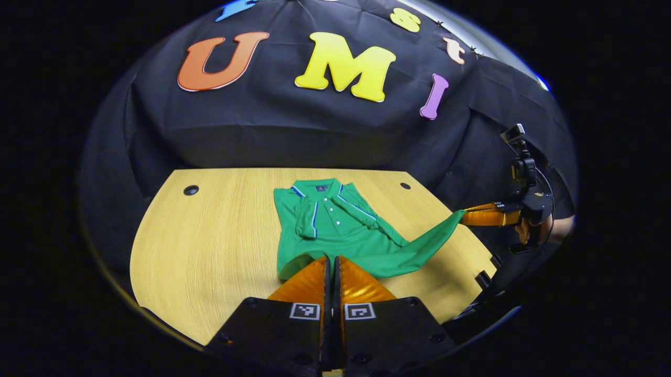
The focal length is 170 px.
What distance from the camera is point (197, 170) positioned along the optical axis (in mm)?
450

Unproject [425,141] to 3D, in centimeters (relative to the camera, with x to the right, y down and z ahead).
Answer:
(46.5, -28.9, 73.1)

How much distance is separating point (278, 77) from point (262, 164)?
1.168ft

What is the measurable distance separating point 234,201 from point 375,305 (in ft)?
1.38

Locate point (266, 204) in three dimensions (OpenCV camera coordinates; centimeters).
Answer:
(-17.3, 3.9, 40.0)

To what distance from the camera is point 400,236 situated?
378 mm

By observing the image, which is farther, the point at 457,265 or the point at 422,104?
the point at 422,104

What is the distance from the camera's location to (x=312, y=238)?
0.34m

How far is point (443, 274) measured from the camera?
296 mm

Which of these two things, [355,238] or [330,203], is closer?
[355,238]

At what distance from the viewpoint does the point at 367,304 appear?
6.5 centimetres

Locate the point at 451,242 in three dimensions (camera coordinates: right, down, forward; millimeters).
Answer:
(360, 177, 401)

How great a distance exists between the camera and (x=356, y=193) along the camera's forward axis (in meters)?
0.51

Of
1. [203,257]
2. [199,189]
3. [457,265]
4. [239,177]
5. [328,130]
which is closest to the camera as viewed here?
[203,257]

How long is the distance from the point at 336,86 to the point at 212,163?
1.767 feet

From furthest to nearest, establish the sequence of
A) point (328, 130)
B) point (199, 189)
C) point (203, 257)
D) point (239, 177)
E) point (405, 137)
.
point (405, 137), point (328, 130), point (239, 177), point (199, 189), point (203, 257)

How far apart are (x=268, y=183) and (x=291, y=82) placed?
15.01 inches

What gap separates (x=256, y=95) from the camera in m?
0.41

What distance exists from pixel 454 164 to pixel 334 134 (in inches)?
31.22

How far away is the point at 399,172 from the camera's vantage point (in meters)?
0.79

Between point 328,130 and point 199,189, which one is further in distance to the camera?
point 328,130

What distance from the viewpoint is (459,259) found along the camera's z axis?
0.34 metres

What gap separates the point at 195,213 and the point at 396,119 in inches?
30.70
